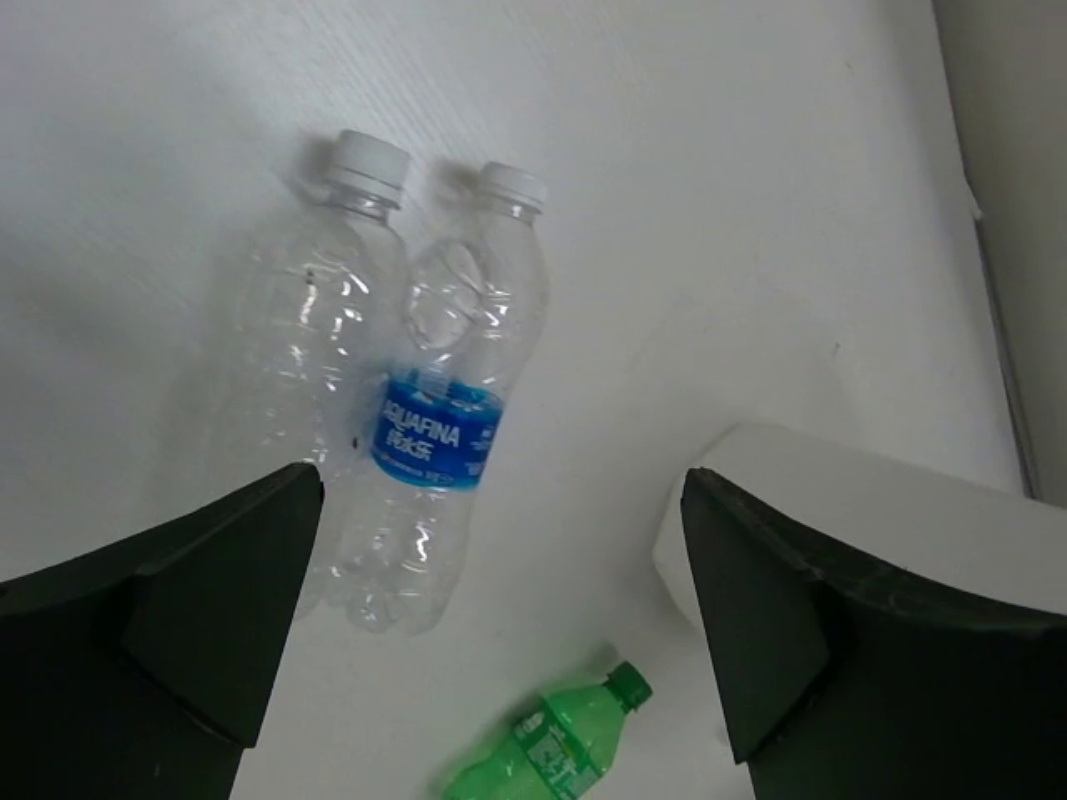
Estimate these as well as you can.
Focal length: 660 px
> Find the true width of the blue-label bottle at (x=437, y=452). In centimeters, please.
Roughly 5.4 cm.
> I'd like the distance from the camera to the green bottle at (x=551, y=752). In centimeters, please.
The camera is 42.0 cm from the green bottle at (x=551, y=752).
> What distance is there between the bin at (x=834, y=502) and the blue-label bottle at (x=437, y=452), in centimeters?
About 22.4 cm, straight-line.
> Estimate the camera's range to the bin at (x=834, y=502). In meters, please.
Estimated at 0.362 m.
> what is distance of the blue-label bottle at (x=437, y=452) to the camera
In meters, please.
0.295 m, roughly.
